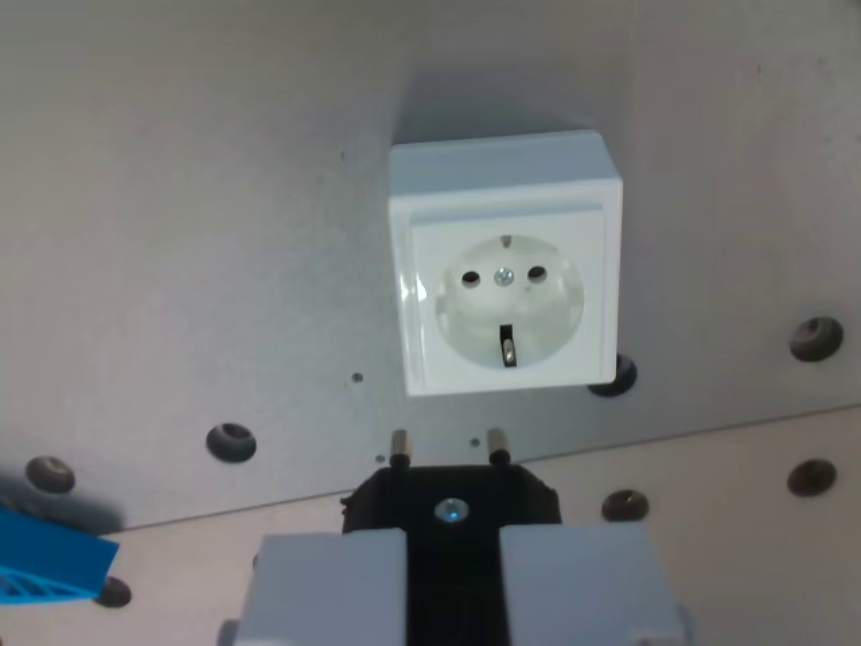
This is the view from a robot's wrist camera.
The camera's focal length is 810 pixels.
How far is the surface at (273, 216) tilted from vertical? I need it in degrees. around 90 deg
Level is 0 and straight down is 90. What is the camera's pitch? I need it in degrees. around 63 deg
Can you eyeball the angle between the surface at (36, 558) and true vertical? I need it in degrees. around 0 deg
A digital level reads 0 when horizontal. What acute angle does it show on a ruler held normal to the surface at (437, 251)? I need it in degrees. around 86 deg
